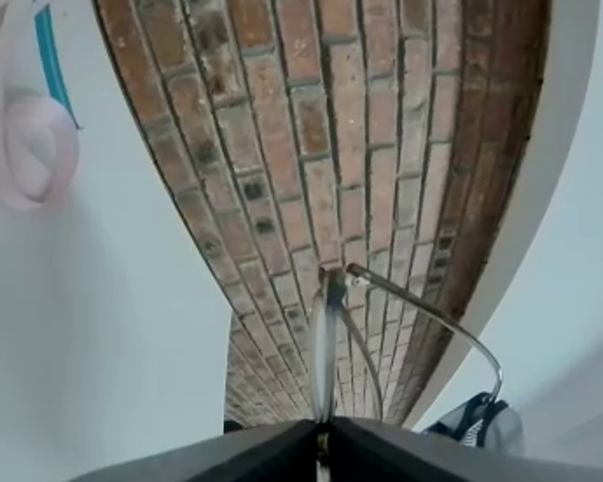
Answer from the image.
<question>Is the camera more than 40 inches away from the surface at (275, 212)? Write 1 for yes and 0 for no.</question>
<answer>0</answer>
<question>Is the surface at (353, 379) more in the foreground than the surface at (110, 358)? Write 1 for yes and 0 for no.</question>
<answer>0</answer>
<question>Roughly how far is the surface at (271, 154) from the surface at (123, 100) in the actual scene? Reply in plain English.</question>
<answer>Around 9.7 inches.</answer>
<question>What's the depth of the surface at (123, 100) in this frame? Reply in plain English.</question>
<answer>Close to 13.9 inches.</answer>
<question>Less than 10 inches from the camera: is that where the surface at (553, 416) is? Write 1 for yes and 0 for no.</question>
<answer>0</answer>
<question>Guess how far the surface at (271, 154) is from the lens. Reply in plain English.</question>
<answer>The surface at (271, 154) sits about 17.6 inches away.</answer>
